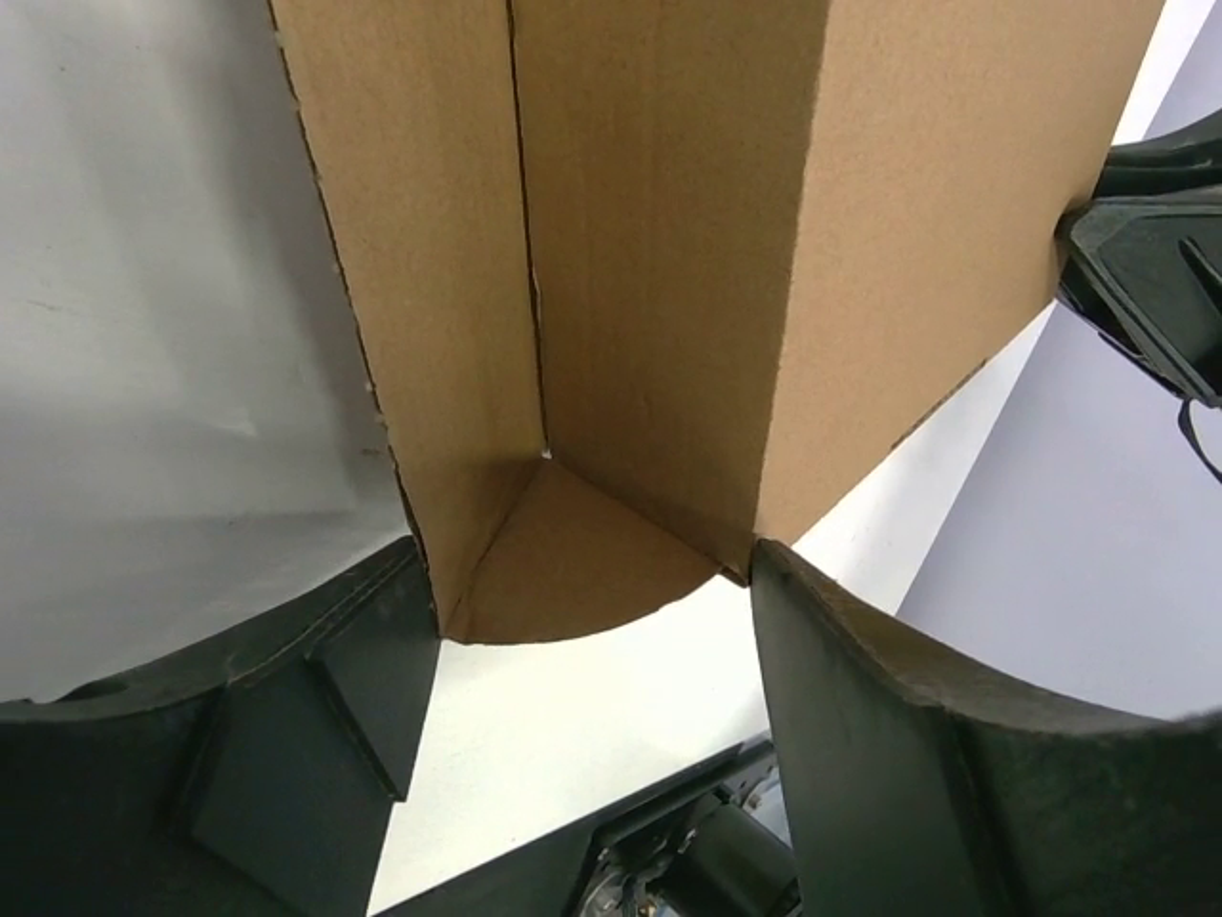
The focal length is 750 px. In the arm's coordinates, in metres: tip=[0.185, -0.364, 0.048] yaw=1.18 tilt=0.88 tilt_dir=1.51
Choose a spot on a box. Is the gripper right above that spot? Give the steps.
Box: at (652, 268)
Going straight down, the gripper lands at: (596, 547)
Gap right in the picture: about 0.013 m
Gap up in the picture: about 0.055 m
Picture right, in the arm's axes = (cos(yaw), sin(yaw)) = (cos(1.18), sin(1.18)) = (0.381, 0.925)
Picture up, in the arm's axes = (-sin(yaw), cos(yaw)) = (-0.925, 0.381)
Move = gap right * picture right + gap up * picture up = 0.013 * (0.381, 0.925) + 0.055 * (-0.925, 0.381) = (-0.046, 0.033) m
Target = tip + move = (0.185, -0.364) + (-0.046, 0.033) = (0.139, -0.331) m
Length of the move = sqrt((-0.046)^2 + 0.033^2) = 0.057 m
Lined up (within 0.02 m)? 0.057 >= 0.02, so no
